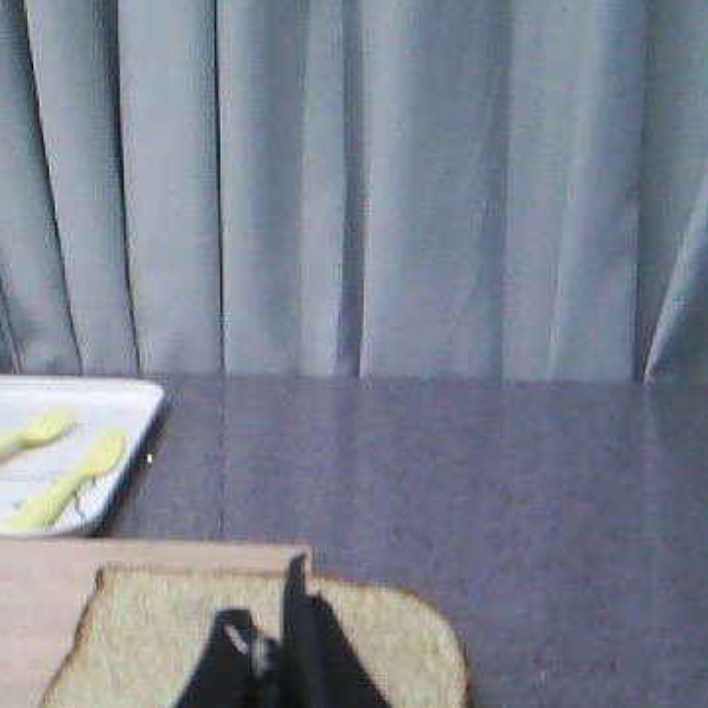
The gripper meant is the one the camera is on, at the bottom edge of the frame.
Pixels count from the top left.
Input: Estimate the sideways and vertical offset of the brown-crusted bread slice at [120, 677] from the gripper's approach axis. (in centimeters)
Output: left 5.0 and down 12.5
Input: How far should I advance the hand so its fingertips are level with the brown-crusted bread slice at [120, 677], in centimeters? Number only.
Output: 17.4
